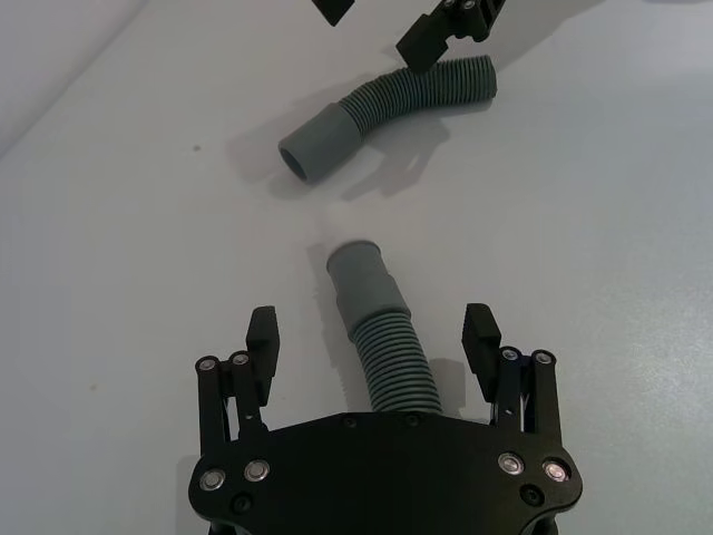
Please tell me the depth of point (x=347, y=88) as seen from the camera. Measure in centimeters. 31.1
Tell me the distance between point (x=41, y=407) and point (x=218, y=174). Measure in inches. 5.8
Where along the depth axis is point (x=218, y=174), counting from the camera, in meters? 0.259
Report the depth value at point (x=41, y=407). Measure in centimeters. 17.3
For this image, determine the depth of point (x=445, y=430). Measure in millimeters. 107
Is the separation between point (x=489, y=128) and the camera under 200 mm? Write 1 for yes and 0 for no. 0
